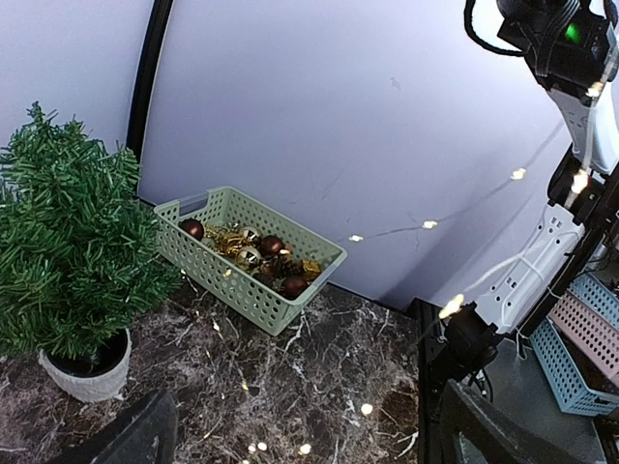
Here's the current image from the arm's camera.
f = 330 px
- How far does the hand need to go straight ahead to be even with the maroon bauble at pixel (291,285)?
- 15.4 inches
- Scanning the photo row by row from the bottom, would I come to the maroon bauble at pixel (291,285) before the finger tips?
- no
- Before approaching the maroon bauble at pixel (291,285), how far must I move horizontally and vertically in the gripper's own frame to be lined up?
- 0.8 inches to the left, 8.2 inches down
